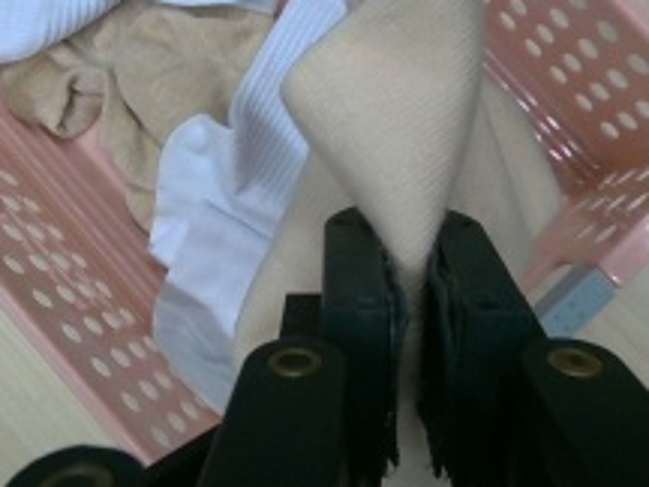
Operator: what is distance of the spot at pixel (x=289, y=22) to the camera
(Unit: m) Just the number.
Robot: 0.267
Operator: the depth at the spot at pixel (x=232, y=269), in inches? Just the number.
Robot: 10.6
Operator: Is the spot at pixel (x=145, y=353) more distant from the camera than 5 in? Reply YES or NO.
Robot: YES
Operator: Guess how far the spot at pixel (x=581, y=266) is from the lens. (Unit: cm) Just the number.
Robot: 20.6
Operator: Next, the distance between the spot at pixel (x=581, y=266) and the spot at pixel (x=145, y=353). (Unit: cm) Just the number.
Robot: 16.2
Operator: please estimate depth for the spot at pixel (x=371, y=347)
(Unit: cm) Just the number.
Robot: 8.0
